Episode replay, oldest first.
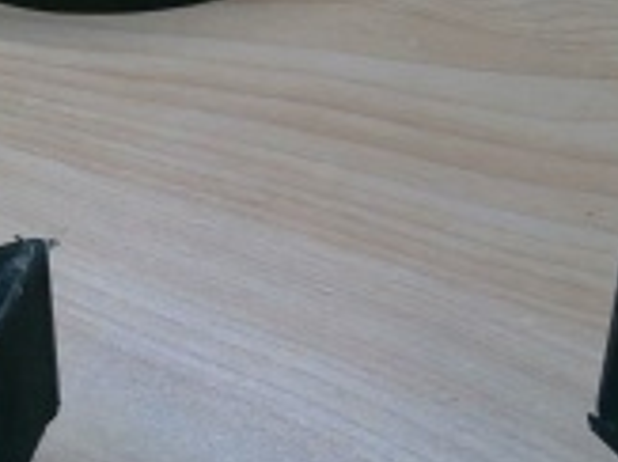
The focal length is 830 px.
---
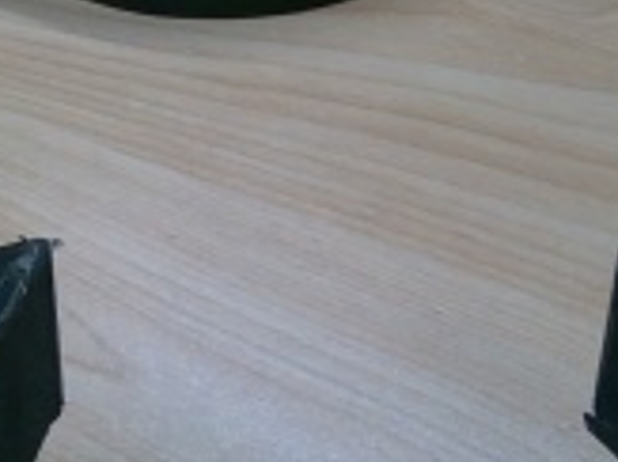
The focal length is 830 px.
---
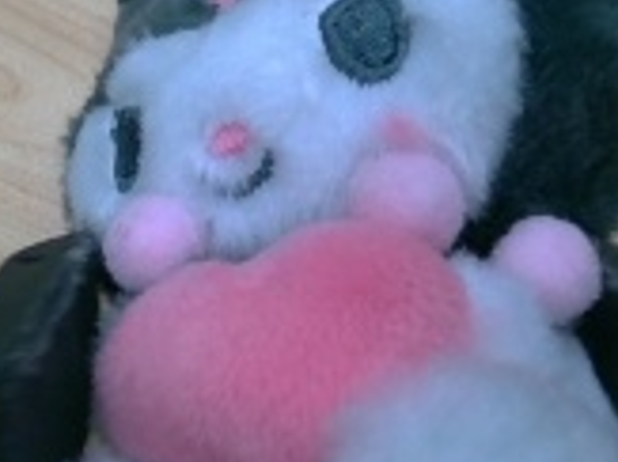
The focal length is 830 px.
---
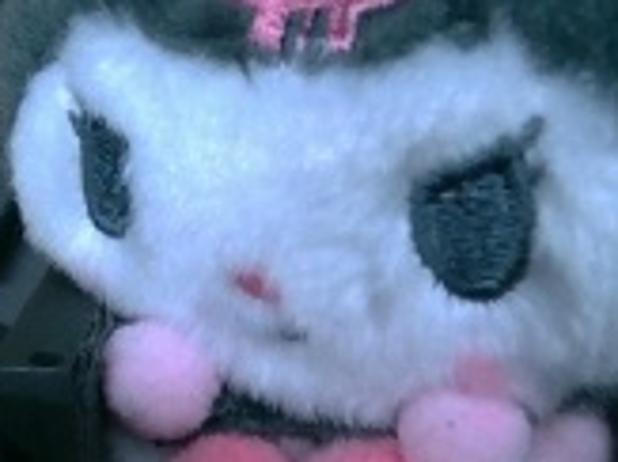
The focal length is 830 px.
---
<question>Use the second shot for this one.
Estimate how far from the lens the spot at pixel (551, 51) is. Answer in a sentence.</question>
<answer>The picture puts the spot at pixel (551, 51) at a depth of 21 cm.</answer>
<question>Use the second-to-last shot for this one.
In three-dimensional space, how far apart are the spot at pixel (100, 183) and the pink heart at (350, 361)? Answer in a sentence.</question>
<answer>Measured in 3D, the distance from the spot at pixel (100, 183) to the pink heart at (350, 361) is 4 cm.</answer>
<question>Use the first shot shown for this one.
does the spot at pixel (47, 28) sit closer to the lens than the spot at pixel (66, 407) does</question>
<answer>no</answer>
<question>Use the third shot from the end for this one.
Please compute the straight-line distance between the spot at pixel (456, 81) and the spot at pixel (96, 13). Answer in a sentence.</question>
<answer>A straight line from the spot at pixel (456, 81) to the spot at pixel (96, 13) would be 10 cm long.</answer>
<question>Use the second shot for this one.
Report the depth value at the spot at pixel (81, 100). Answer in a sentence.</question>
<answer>Seen from the camera, the spot at pixel (81, 100) lies at a depth of 20 cm.</answer>
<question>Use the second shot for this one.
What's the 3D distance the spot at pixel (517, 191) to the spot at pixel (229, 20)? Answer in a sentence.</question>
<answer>The spot at pixel (517, 191) and the spot at pixel (229, 20) sit about 9 cm from each other.</answer>
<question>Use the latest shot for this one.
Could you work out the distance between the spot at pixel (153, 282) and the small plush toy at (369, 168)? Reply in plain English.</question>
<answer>Straight-line distance, the spot at pixel (153, 282) to the small plush toy at (369, 168): 2 cm.</answer>
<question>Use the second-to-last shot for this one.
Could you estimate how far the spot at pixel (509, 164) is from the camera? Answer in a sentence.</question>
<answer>From where the picture was taken, the spot at pixel (509, 164) is about 8 cm away.</answer>
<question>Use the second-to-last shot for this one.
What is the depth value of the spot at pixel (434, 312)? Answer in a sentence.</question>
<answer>The spot at pixel (434, 312) lies at roughly 6 cm from the camera.</answer>
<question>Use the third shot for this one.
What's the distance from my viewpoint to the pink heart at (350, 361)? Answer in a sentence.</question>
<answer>The scene depth at the pink heart at (350, 361) is 6 cm.</answer>
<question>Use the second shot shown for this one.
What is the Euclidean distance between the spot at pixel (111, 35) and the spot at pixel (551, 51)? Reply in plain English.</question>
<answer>Straight-line distance, the spot at pixel (111, 35) to the spot at pixel (551, 51): 11 cm.</answer>
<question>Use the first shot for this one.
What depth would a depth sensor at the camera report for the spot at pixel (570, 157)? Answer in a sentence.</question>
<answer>The spot at pixel (570, 157) is at a depth of 19 cm.</answer>
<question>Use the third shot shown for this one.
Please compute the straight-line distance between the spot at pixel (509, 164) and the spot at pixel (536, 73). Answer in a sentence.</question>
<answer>The spot at pixel (509, 164) and the spot at pixel (536, 73) sit about 1 cm from each other.</answer>
